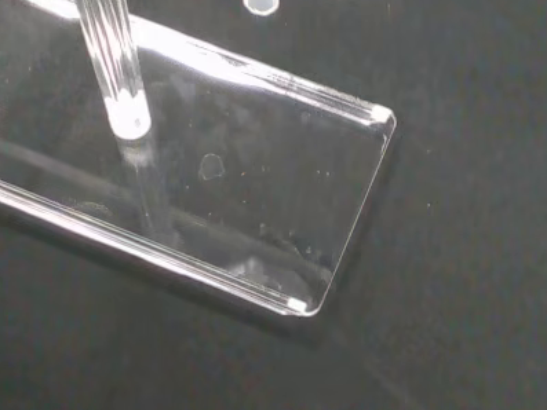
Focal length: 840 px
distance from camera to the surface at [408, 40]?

36.9 centimeters.

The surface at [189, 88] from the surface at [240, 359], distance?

11.8 centimeters.

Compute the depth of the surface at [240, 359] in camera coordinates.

30.7 centimeters.

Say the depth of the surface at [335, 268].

32.2 centimeters.

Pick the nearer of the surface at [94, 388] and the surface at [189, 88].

The surface at [94, 388].

